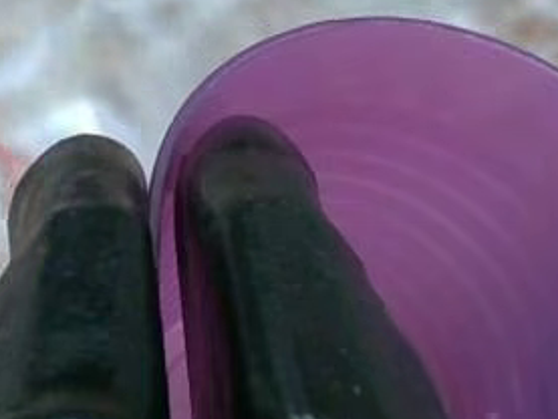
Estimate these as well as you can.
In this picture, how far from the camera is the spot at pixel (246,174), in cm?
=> 8.3
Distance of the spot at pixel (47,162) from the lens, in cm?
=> 9.0
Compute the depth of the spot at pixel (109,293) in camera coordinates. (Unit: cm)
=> 6.4
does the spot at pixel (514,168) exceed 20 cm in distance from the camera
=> No.
